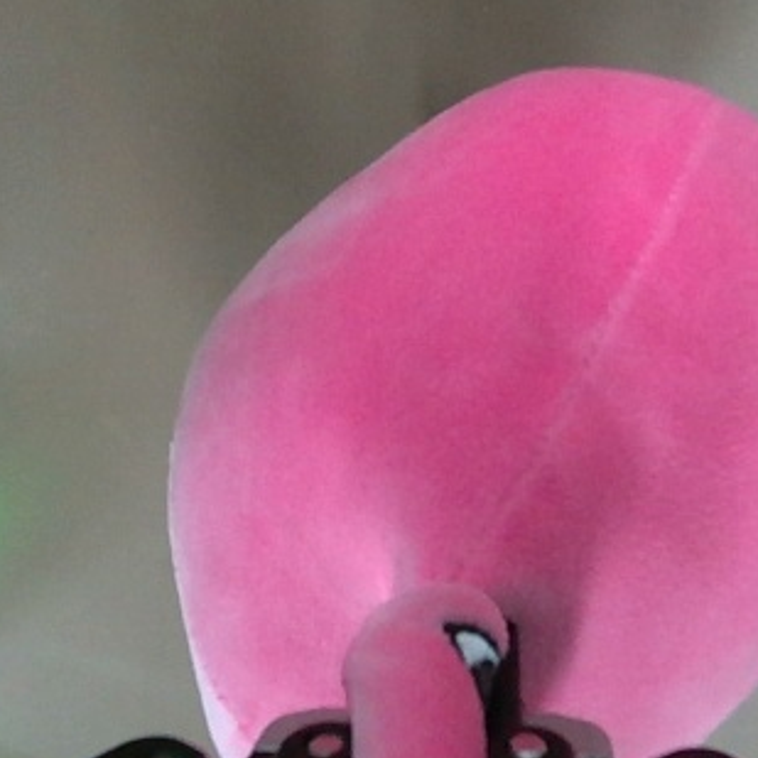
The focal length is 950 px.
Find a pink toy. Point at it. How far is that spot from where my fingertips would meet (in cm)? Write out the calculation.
Where the fingertips would meet: pixel (450, 718), depth ~ 16.4 cm
Pink toy: pixel (543, 383), depth ~ 19.6 cm
Forward = object depth - fingertip depth = 19.6 - 16.4 = 3.2 cm
Right of the fingertips ~ 1.7 cm
Down from the fingertips ~ -5.7 cm
Straight-line distance = sqrt(forward**2 + right**2 + down**2) = sqrt(3.2**2 + 1.7**2 + (-5.7)**2) = 6.8 cm
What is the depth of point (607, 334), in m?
0.20
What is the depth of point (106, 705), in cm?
79.2
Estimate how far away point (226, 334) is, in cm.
21.5
